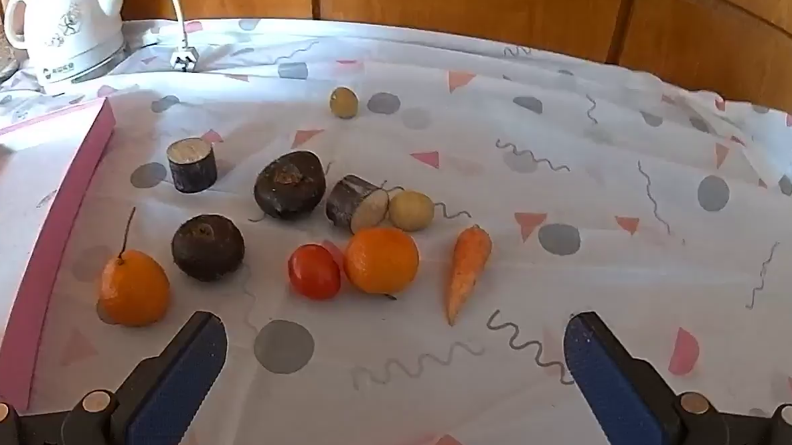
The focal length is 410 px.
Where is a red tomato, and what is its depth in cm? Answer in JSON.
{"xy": [311, 267], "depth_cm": 20.5}
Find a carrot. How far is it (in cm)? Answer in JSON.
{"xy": [471, 245], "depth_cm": 23.3}
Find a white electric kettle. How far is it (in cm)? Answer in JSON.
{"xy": [69, 31], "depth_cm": 37.4}
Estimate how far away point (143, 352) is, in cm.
17.2
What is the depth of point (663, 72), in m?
0.45
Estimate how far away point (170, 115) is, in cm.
34.5
